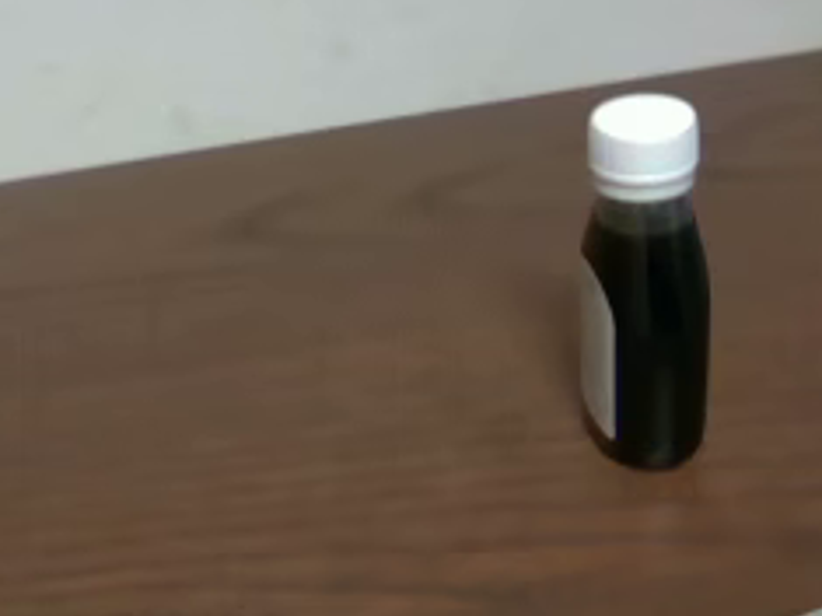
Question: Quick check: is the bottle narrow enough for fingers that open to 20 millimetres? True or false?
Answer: false

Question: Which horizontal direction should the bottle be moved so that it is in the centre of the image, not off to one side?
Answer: left

